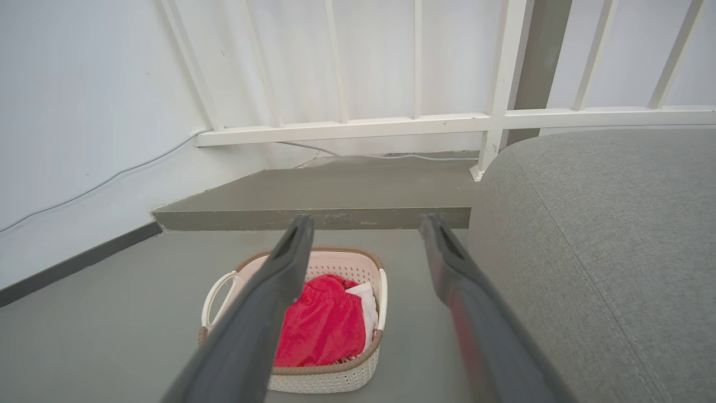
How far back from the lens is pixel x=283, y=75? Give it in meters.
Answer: 0.906
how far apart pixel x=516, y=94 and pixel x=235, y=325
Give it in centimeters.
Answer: 104.3
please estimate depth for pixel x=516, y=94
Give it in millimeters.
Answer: 878
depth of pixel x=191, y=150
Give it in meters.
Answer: 0.834
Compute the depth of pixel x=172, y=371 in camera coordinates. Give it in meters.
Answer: 0.499
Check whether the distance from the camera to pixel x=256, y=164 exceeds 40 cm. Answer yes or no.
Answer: yes
